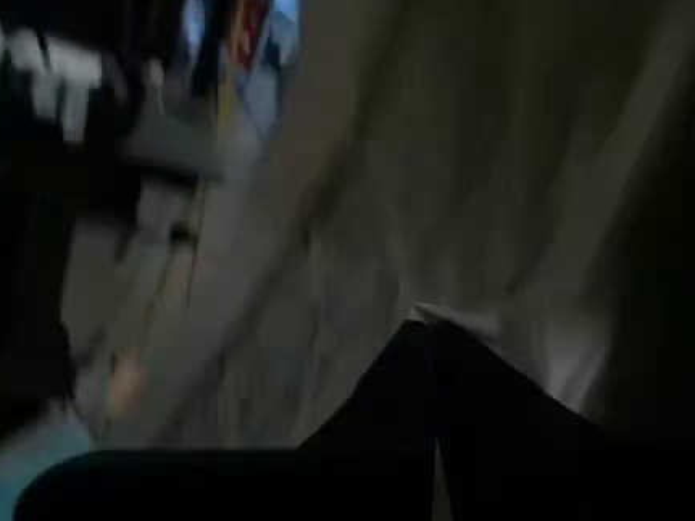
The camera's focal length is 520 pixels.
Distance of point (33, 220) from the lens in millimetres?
Point (33, 220) has a depth from the camera of 430 millimetres.

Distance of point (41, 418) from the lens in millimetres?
Point (41, 418) has a depth from the camera of 532 millimetres.

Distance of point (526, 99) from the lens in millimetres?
Point (526, 99) has a depth from the camera of 116 millimetres.

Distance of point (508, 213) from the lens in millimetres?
Point (508, 213) has a depth from the camera of 120 millimetres.

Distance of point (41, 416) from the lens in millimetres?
Point (41, 416) has a depth from the camera of 531 millimetres.

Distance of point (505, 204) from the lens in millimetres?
Point (505, 204) has a depth from the camera of 120 millimetres.

